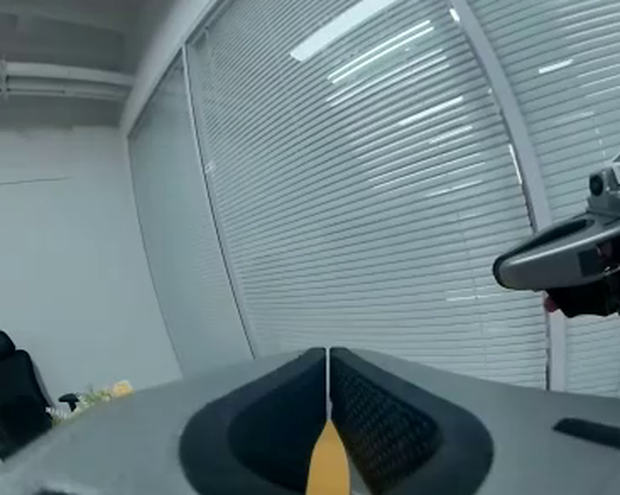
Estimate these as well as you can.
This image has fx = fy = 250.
* **camera-to-surface at (171,7) distance:** 1139 millimetres.
* **estimated 3D distance, the surface at (335,46) to the surface at (171,7):** 1458 millimetres.
* **the surface at (114,293) camera range:** 1759 millimetres.
* **measured depth of the surface at (335,46):** 628 millimetres.
* **camera-to-surface at (416,107) distance:** 543 millimetres.
* **depth to the surface at (433,4):** 439 millimetres.
* **distance from the surface at (114,293) to the surface at (325,9):** 2262 millimetres.
